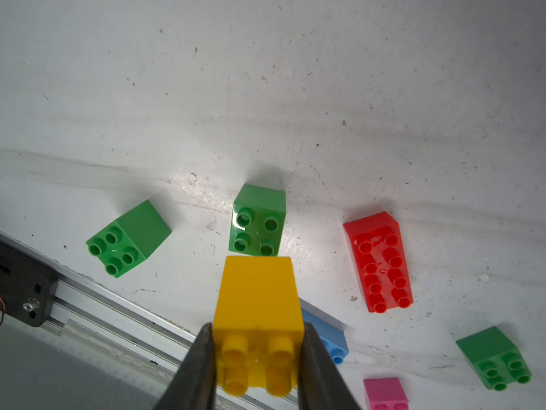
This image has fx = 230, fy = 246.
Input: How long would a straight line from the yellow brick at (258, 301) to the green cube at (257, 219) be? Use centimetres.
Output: 4.8 centimetres
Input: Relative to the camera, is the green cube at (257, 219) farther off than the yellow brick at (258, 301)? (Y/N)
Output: Y
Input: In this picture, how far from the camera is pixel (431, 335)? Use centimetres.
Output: 20.5 centimetres
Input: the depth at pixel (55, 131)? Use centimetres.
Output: 16.2 centimetres
